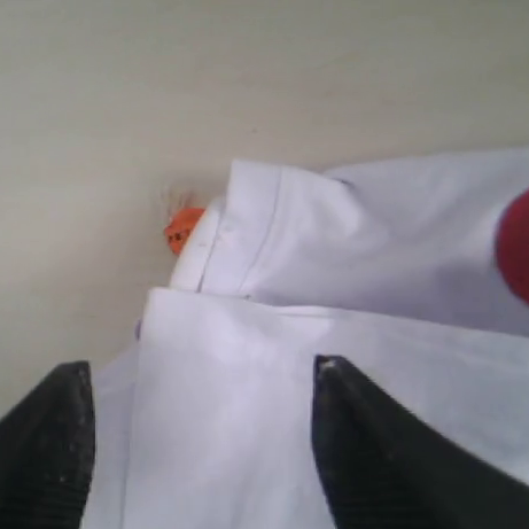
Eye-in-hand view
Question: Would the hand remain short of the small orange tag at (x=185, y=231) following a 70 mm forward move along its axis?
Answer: yes

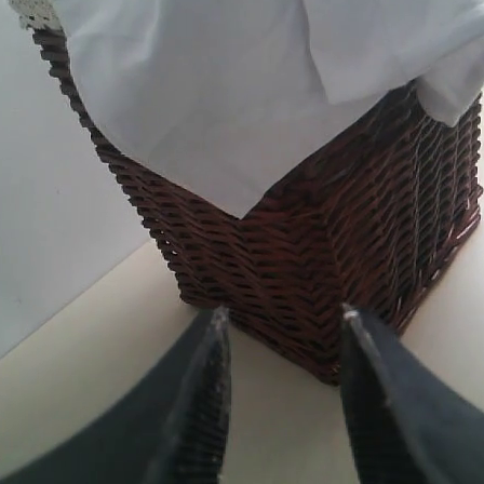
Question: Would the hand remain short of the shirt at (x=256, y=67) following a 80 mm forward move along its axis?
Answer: yes

